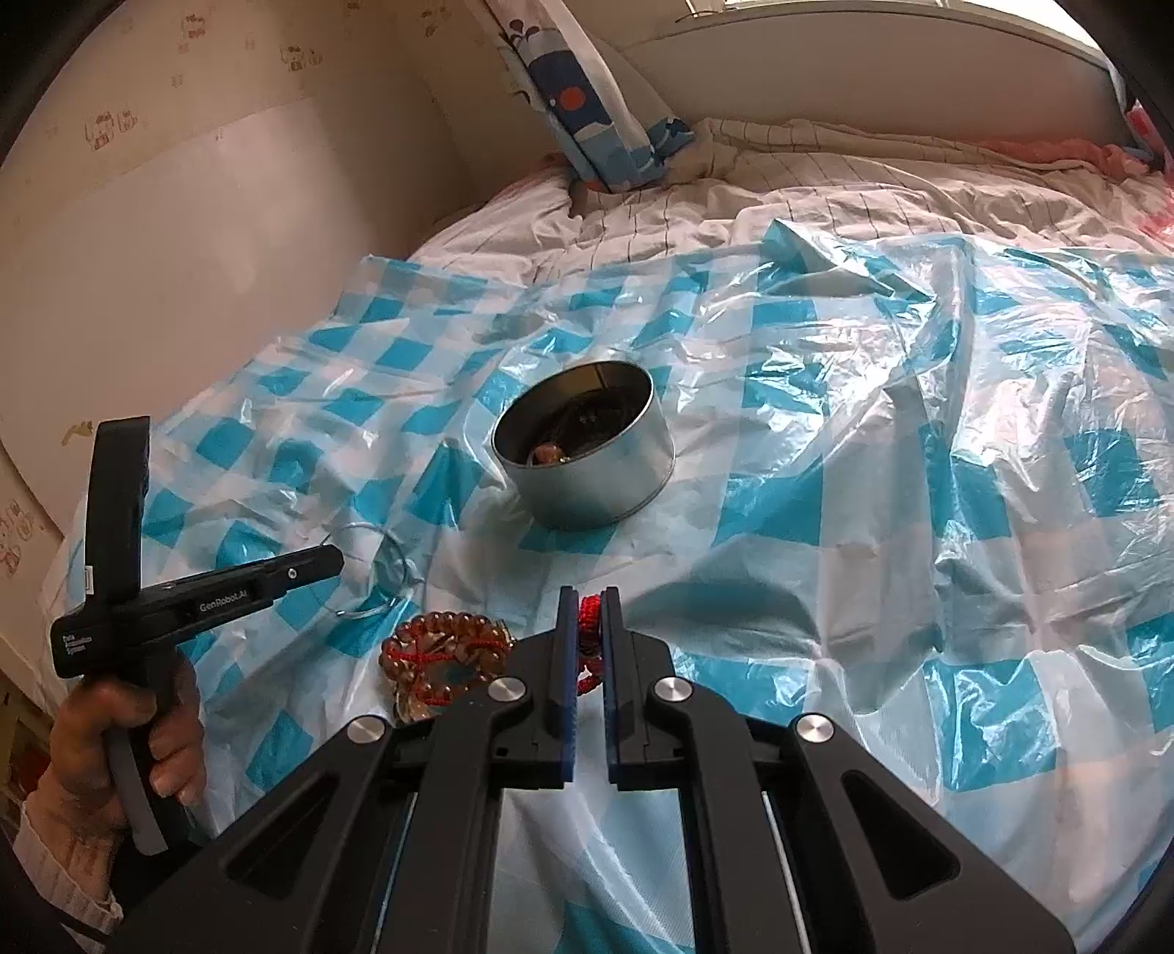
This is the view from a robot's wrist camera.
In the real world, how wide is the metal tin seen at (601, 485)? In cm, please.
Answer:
Something like 8.7 cm.
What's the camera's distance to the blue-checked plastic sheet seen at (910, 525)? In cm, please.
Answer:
That's 15.3 cm.
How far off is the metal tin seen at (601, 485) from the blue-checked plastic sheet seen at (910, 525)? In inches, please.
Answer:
I get 5.9 in.
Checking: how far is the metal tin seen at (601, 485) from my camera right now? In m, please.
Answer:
It's roughly 0.229 m from the lens.
